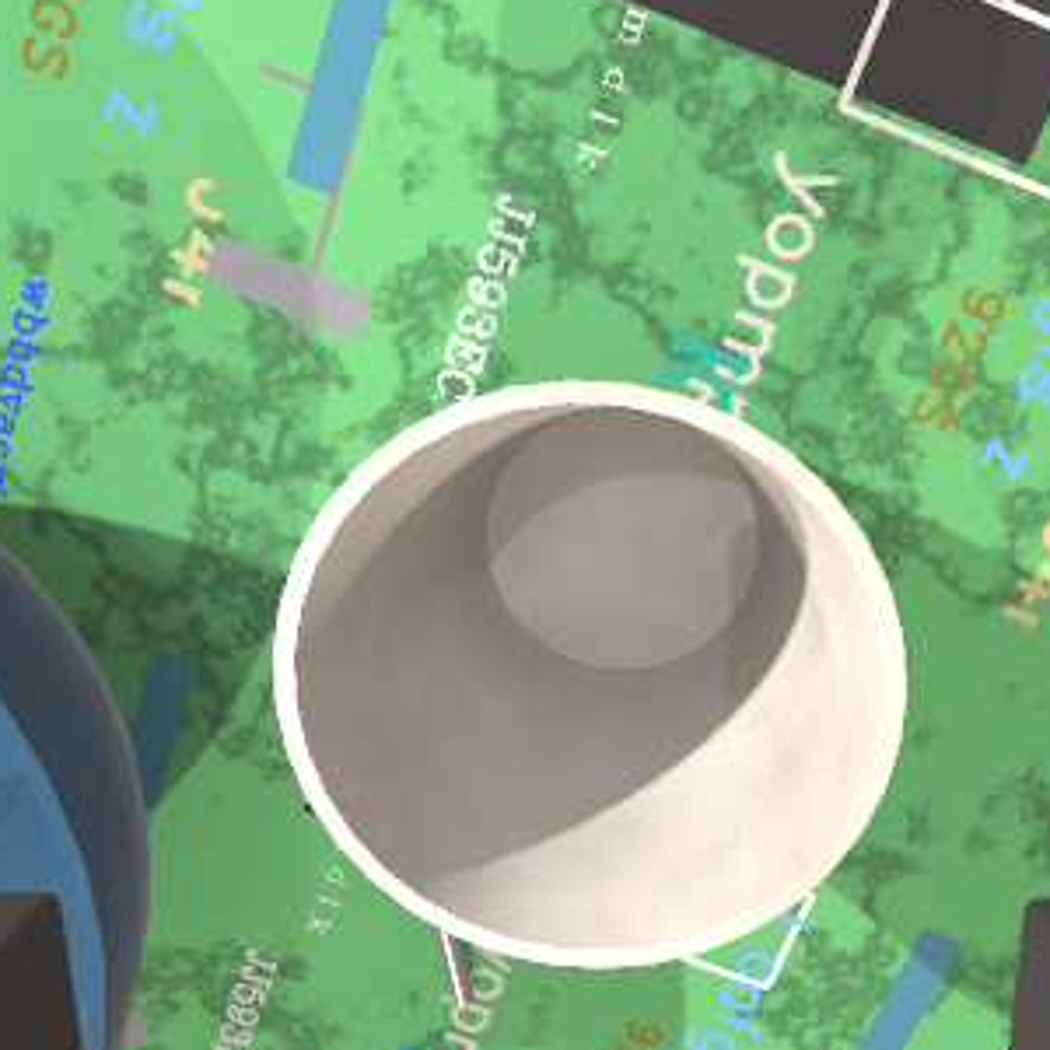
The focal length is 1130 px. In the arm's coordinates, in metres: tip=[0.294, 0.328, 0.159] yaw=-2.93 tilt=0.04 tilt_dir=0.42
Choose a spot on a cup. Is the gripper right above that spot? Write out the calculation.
Cup: at (589, 673)
Spot straight below the gripper: (621, 589)
Gap right in the image ~ -0.006 m
Gap up in the image ~ -0.017 m
Image right, in the arm's axes = (cos(yaw), sin(yaw)) = (cos(-2.93), sin(-2.93)) = (-0.978, -0.210)
Image up, in the arm's axes = (-sin(yaw), cos(yaw)) = (0.210, -0.978)
Move = gap right * image right + gap up * image up = -0.006 * (-0.978, -0.210) + (-0.017) * (0.210, -0.978) = (0.002, 0.018) m
Goal = tip + move = (0.294, 0.328) + (0.002, 0.018) = (0.296, 0.346) m
Distance to move = sqrt(0.002**2 + 0.018**2) = 0.018 m
Lined up (within 0.02 m)? 0.018 < 0.02, so yes
